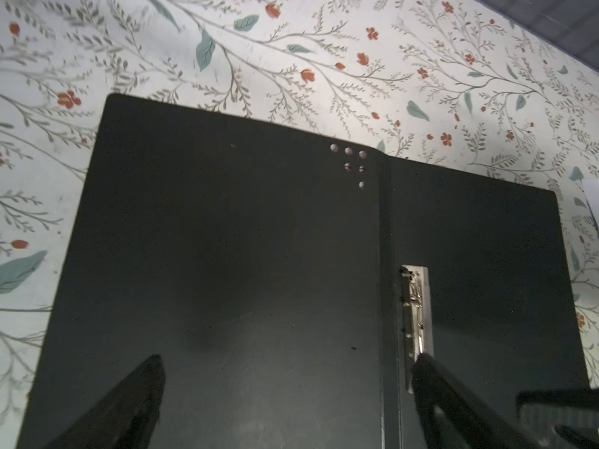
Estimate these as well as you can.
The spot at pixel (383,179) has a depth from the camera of 26.5 centimetres.
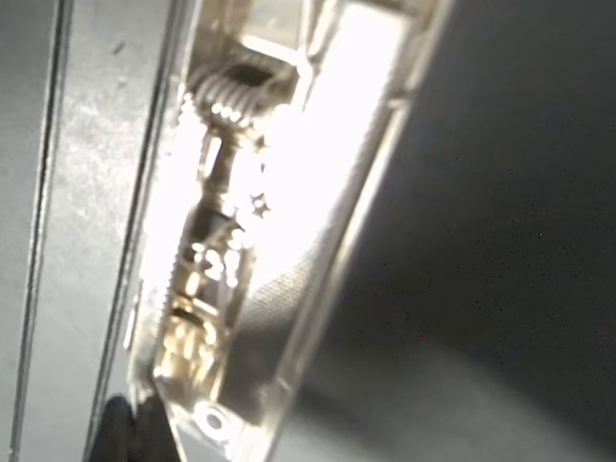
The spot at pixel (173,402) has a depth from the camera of 10.5 centimetres.
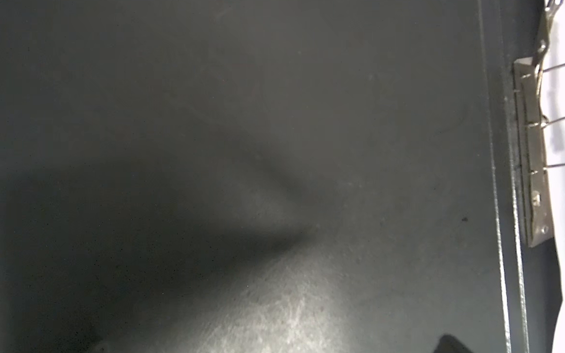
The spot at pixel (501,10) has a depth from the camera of 17.8 centimetres.
